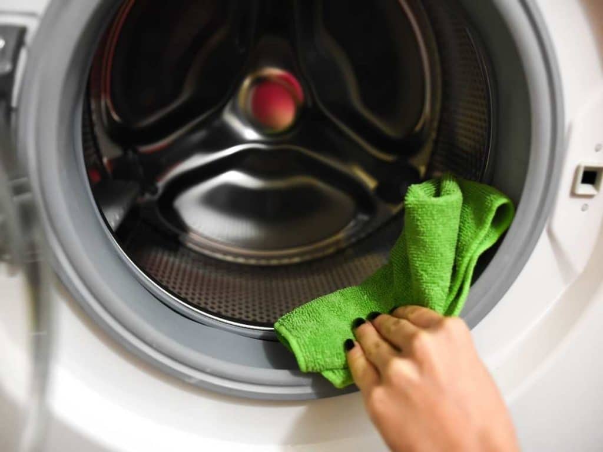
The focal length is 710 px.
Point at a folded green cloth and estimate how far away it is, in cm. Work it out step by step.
Pixel: (406, 272)
Edge pixels: (298, 361), (500, 193)
Apparent span = √((500 - 298)² + (361 - 193)²) = 263 px
Real span ≈ 18.5 cm
Distance = focal length · real span / apparent span = 710 · 18.5 / 263 = 49.9 cm
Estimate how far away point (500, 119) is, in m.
0.512
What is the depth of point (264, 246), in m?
0.684
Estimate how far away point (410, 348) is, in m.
0.471
